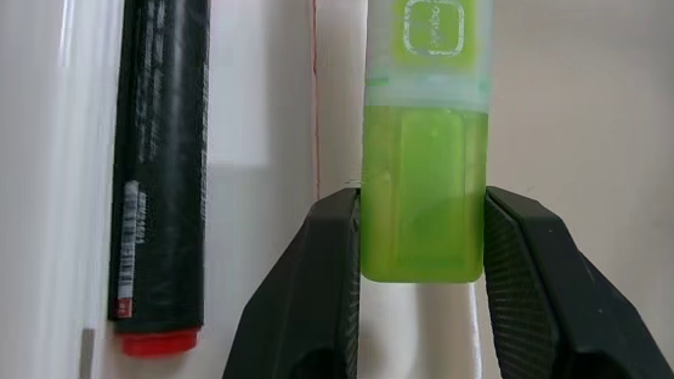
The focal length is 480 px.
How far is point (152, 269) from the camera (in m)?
0.113
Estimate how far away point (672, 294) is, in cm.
13.4
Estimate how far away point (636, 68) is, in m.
0.149
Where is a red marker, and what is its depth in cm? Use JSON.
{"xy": [165, 116], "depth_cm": 11.9}
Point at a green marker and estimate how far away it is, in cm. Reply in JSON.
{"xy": [425, 90], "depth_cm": 9.4}
